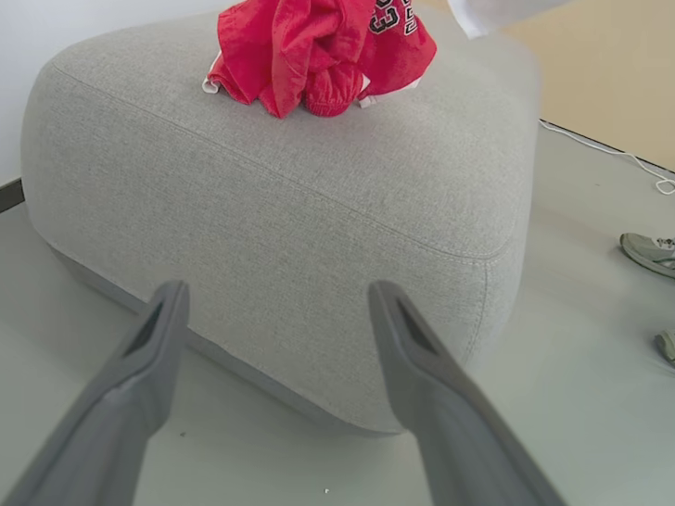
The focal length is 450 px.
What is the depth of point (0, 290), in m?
0.625
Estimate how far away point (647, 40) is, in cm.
152.5
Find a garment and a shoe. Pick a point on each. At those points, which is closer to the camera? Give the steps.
Garment: at (327, 44), depth ~ 37.9 cm
Shoe: at (653, 253), depth ~ 108.6 cm
Compare the depths: 37.9 < 108.6
Closer to the camera: garment
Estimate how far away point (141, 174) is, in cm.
43.5
